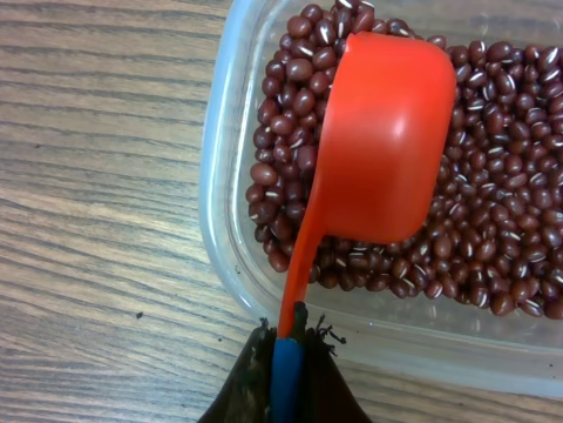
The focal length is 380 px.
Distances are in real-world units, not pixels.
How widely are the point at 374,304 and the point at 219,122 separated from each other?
112mm

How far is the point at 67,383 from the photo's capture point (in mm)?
178

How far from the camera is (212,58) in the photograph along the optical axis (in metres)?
0.170

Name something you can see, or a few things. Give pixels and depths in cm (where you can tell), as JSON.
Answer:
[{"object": "clear tub", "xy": [230, 236]}, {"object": "red scoop", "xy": [387, 141], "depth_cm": 8.7}]

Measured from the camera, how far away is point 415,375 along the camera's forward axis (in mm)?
167

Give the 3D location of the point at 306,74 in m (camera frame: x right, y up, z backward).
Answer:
(0.008, 0.043, -0.119)

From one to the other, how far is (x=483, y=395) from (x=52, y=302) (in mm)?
200

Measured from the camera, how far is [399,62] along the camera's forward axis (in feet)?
0.296

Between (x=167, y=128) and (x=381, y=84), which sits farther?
(x=167, y=128)

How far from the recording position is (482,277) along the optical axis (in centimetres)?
12.8

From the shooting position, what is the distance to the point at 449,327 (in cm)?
16.6

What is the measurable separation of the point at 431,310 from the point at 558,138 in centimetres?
8.5

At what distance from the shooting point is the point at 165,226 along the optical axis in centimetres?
17.3

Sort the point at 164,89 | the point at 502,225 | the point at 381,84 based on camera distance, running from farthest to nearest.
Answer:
the point at 164,89, the point at 502,225, the point at 381,84

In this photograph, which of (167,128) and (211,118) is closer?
(211,118)

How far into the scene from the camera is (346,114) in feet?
0.287

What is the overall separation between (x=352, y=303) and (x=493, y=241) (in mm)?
65

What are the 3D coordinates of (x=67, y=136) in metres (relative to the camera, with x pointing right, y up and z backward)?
(-0.097, 0.034, -0.175)
